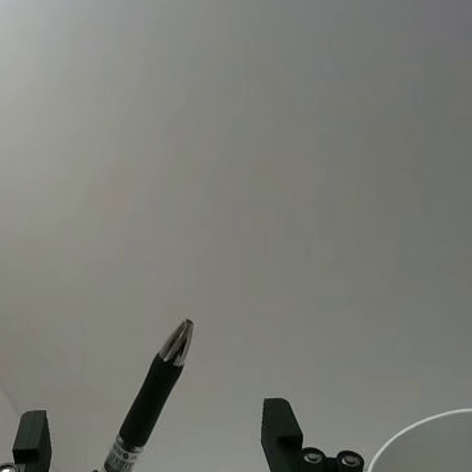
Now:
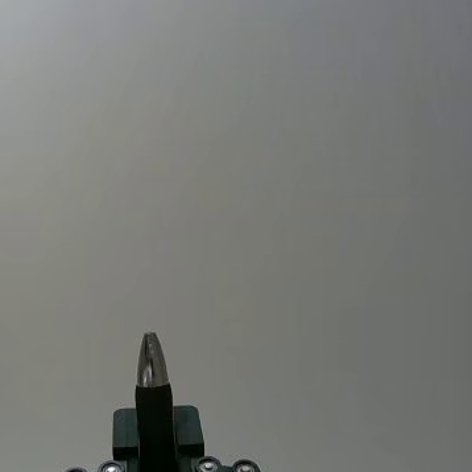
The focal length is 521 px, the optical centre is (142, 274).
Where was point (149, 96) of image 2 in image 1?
[150, 67]
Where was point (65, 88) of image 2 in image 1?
[79, 92]
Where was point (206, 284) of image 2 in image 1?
[254, 207]
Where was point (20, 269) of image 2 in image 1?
[93, 264]
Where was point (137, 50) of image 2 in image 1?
[127, 33]
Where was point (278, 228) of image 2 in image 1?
[298, 131]
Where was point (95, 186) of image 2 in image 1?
[132, 164]
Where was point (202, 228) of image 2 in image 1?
[234, 160]
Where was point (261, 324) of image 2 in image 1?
[315, 222]
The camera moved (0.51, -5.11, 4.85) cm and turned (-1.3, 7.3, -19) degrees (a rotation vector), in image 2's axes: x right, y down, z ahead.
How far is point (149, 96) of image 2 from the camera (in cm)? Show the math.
Same point in image 1: (150, 67)
Lens distortion: small
With the camera's turn undone = (150, 67) rotated by (1.3, -7.3, 19) degrees = (154, 57)
Disparity in y = 57 − 96 = -39 px
Pixels from centre = 57 − 274 = -217 px
Depth = (focal length × move down − pixels from centre × move ahead) ÷ disparity = (521 × (-5.11) − (-217) × 4.85) ÷ (-39) = (-2662.31 − (-1052.45)) ÷ (-39) = -1609.86 ÷ (-39) = 41.3 cm
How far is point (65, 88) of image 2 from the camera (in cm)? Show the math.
Same point in image 1: (79, 92)
Lens distortion: small
With the camera's turn undone = (79, 92) rotated by (1.3, -7.3, 19) degrees = (78, 54)
Disparity in y = 54 − 88 = -34 px
Pixels from centre = 54 − 274 = -220 px
Depth = (focal length × move down − pixels from centre × move ahead) ÷ disparity = (521 × (-5.11) − (-220) × 4.85) ÷ (-34) = (-2662.31 − (-1067)) ÷ (-34) = -1595.31 ÷ (-34) = 46.9 cm
